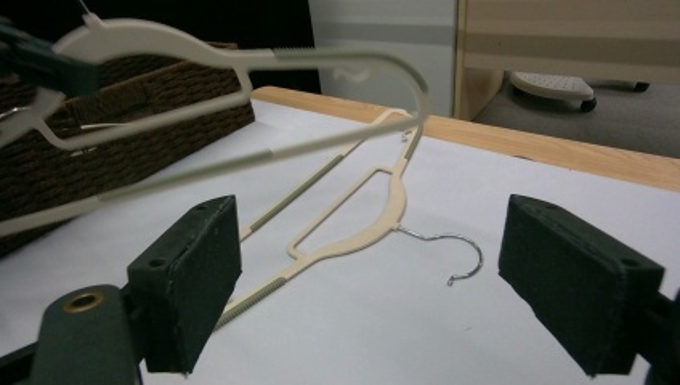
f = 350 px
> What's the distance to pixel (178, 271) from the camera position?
Roughly 0.065 meters.
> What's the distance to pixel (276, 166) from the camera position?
Roughly 0.440 meters.
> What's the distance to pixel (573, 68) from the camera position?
Roughly 1.201 meters.
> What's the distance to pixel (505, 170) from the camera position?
Roughly 0.363 meters.
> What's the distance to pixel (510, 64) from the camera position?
Roughly 1.323 meters.
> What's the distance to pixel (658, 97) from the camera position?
Roughly 1.621 meters.
